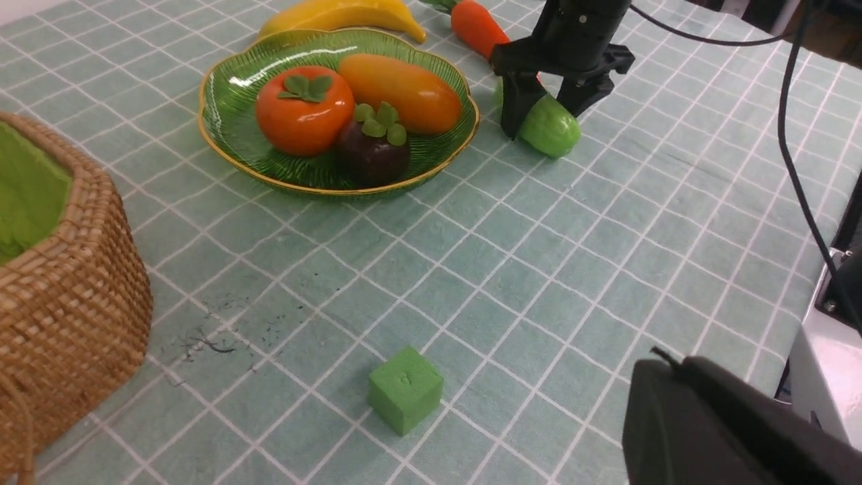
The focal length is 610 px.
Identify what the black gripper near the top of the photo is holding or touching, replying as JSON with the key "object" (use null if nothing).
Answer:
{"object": "green rounded vegetable-like item"}
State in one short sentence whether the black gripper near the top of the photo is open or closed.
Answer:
The gripper's fingers are closed around an object.
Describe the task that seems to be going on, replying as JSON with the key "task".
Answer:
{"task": "picking up and sorting toy fruits and vegetables on a table"}
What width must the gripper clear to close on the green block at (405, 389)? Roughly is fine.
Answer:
49 mm
